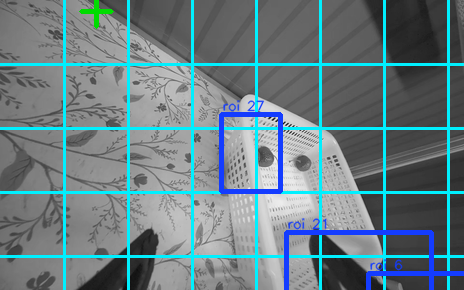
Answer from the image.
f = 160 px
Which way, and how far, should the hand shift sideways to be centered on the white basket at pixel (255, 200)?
25 mm to the right
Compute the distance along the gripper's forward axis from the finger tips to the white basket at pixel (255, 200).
65 mm
